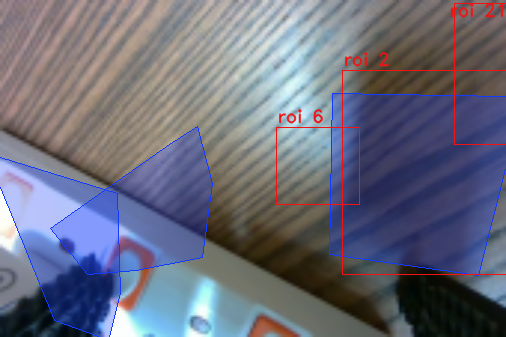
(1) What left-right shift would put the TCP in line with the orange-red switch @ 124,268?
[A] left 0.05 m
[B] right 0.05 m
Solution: [A]
